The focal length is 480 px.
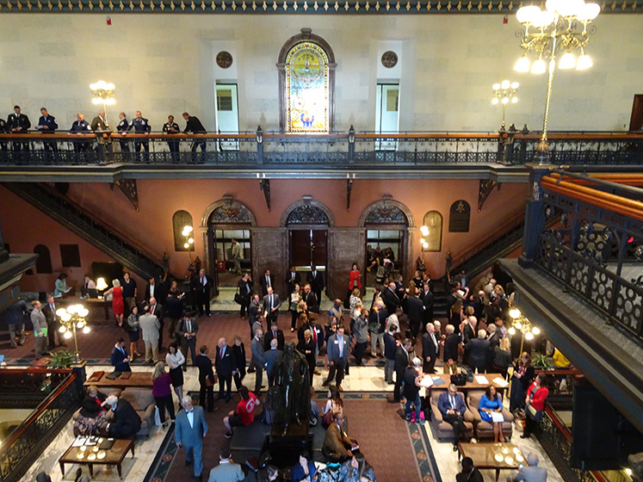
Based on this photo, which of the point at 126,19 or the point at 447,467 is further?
the point at 126,19

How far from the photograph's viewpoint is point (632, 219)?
394cm

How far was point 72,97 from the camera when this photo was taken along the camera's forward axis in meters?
15.1

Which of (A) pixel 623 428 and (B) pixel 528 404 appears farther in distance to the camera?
(B) pixel 528 404

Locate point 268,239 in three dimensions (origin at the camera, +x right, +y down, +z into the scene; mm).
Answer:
(-1687, -42, 15528)

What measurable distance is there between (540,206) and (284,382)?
471 centimetres

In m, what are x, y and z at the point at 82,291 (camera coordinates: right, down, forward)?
(-7.53, 1.59, 15.22)

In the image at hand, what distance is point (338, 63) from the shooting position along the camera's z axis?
15.0 metres

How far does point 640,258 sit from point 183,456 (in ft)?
25.9

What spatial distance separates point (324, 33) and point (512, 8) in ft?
18.7

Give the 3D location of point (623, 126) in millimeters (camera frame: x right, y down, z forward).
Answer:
(9726, -3671, 15512)

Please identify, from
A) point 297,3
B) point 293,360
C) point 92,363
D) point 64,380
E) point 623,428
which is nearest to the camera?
point 623,428

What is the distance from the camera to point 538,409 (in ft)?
28.5

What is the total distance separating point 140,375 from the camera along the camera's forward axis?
10.2 metres

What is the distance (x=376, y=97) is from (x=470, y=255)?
20.5ft

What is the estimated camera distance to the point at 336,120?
1537 cm

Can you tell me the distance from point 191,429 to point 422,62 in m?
12.3

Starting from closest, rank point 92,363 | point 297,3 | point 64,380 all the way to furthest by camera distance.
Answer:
point 64,380 < point 92,363 < point 297,3

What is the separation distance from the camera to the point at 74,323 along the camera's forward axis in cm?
1084

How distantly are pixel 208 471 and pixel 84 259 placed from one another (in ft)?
32.8

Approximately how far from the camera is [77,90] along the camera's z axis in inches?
591

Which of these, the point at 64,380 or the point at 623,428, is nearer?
the point at 623,428

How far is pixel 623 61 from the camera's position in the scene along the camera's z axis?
49.1 feet
